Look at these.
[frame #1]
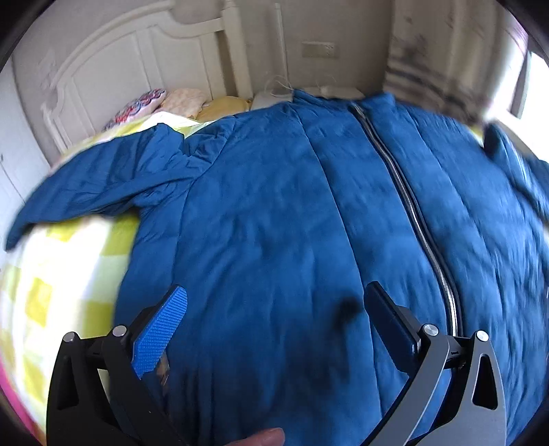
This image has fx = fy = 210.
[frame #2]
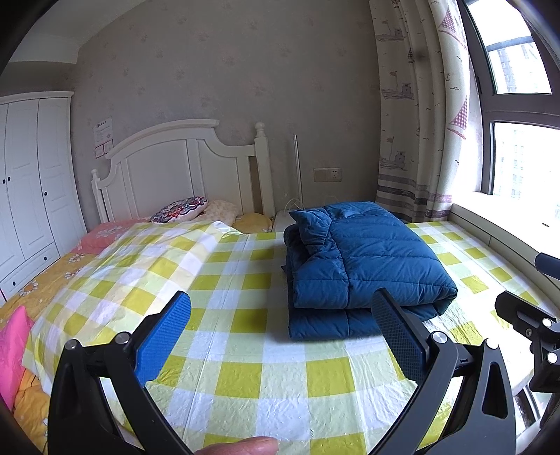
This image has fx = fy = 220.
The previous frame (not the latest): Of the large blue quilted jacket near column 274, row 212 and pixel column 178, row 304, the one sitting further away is the large blue quilted jacket near column 274, row 212.
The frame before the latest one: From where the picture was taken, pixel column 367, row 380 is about 3 inches away.
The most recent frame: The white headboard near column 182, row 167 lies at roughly 49 inches from the camera.
